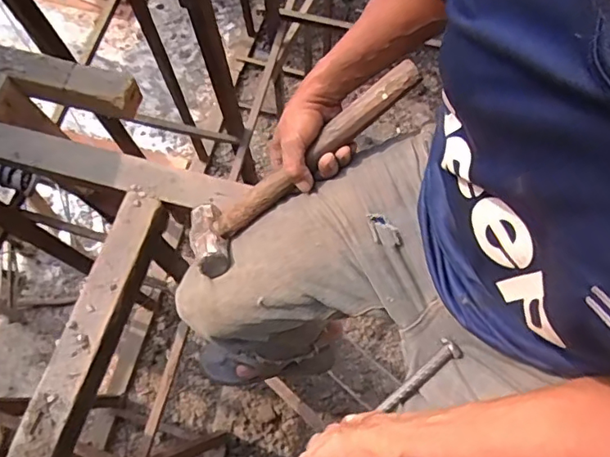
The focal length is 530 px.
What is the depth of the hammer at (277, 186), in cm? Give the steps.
Opposite edges: (196, 265), (408, 59)
True size parallel to the image plane: about 33.1 cm
Apparent size = sqrt((408 - 196)^2 + (265 - 59)^2) = 296 px
Distance from the camera = focal length * true size / apparent size = 530 * 33.1 / 296 = 59.3 cm
